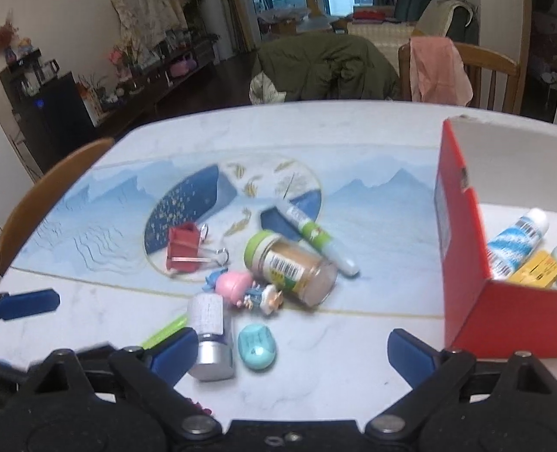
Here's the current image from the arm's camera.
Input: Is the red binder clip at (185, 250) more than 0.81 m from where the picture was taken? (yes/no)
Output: No
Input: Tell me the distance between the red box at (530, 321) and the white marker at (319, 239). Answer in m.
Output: Approx. 0.212 m
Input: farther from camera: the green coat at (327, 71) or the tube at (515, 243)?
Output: The green coat
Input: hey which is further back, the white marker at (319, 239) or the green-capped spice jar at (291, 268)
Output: The white marker
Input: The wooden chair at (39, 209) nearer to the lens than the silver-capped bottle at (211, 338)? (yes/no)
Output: No
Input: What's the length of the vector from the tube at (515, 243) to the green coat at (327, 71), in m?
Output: Approx. 1.098 m
